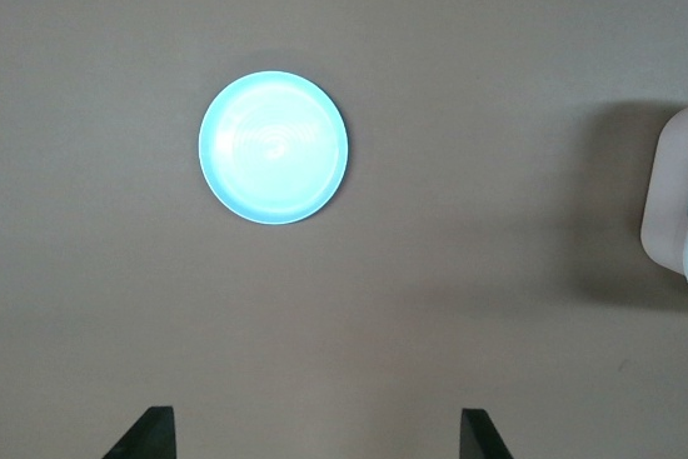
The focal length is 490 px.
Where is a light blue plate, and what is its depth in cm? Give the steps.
Position in the image: (273, 134)
Opposite edges: (273, 71), (273, 223)
Size in the image = 223 - 71 = 152 px
Physical size ~ 18.4 cm
Distance from the camera = focal length * physical size / size in the image = 490 * 18.4 / 152 = 59.3 cm
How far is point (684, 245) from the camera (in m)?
0.484
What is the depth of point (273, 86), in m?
0.590
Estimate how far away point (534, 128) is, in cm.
59.7
